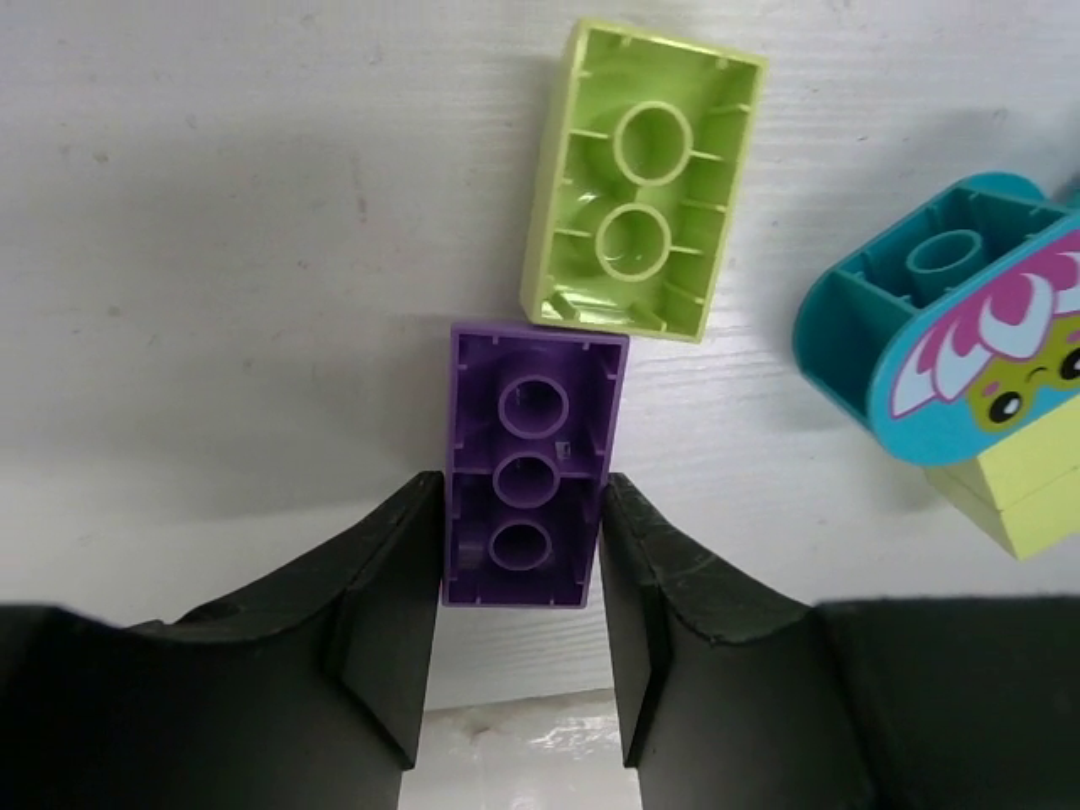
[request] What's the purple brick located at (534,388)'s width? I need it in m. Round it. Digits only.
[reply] 0.03
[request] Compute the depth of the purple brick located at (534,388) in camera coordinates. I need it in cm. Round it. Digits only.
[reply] 13
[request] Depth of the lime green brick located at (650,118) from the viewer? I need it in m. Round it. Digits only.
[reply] 0.11
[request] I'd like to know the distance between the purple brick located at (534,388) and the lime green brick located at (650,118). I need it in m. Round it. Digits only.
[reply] 0.05
